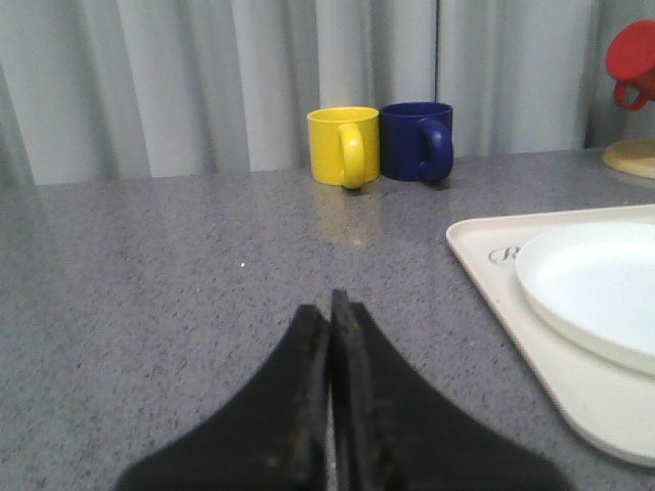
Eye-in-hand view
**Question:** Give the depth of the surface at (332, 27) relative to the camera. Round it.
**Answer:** I'd say 62 cm.

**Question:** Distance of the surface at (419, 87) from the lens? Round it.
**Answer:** It's roughly 65 cm from the lens.

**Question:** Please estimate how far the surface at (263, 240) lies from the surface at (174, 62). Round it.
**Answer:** My estimate is 30 cm.

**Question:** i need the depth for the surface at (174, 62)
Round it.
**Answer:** The camera is 64 cm from the surface at (174, 62).

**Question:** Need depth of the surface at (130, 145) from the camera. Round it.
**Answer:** Roughly 69 cm.

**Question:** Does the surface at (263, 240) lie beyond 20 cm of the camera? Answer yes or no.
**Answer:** Yes.

